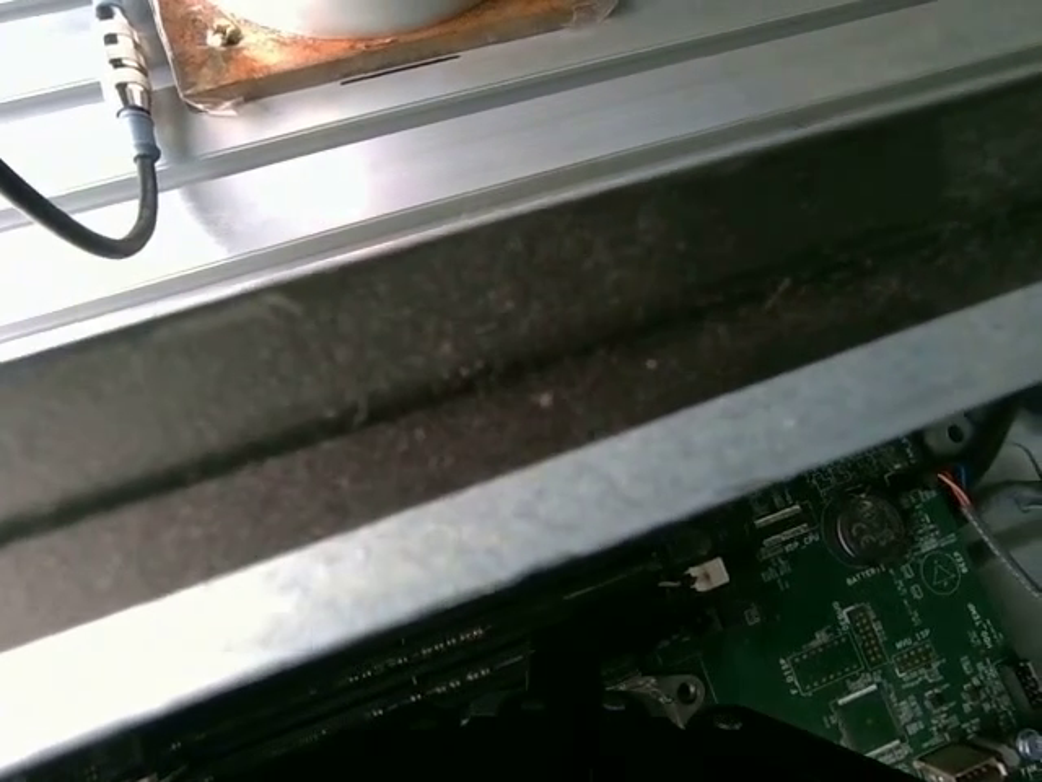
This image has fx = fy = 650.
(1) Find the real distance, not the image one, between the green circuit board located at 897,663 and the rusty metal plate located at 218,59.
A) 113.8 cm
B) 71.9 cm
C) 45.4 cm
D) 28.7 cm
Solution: D) 28.7 cm
